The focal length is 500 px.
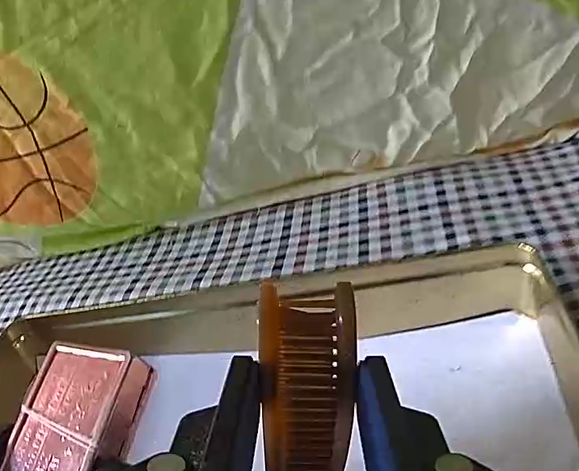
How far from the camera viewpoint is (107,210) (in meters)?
0.363

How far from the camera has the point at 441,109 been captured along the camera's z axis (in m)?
0.327

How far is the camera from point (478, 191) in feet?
1.047

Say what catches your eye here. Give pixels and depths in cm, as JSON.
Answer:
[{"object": "amber comb", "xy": [303, 398], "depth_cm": 11.5}]

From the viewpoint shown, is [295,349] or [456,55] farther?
[456,55]

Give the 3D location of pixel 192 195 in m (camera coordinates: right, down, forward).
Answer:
(-0.072, -0.030, 0.362)

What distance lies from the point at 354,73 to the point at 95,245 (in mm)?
259

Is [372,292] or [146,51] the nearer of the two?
[372,292]

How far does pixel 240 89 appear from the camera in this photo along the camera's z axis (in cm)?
31.9

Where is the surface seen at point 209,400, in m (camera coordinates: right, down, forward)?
(-0.039, 0.081, 0.233)

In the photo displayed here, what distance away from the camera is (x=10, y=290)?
39.6cm

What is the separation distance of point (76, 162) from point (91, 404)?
239 millimetres

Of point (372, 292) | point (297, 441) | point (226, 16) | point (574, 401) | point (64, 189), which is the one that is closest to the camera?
point (297, 441)

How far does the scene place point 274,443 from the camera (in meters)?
0.118

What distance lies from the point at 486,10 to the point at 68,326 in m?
0.326

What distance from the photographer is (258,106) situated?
0.326 metres

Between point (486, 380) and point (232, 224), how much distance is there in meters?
0.239

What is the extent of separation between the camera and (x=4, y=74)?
0.988 ft
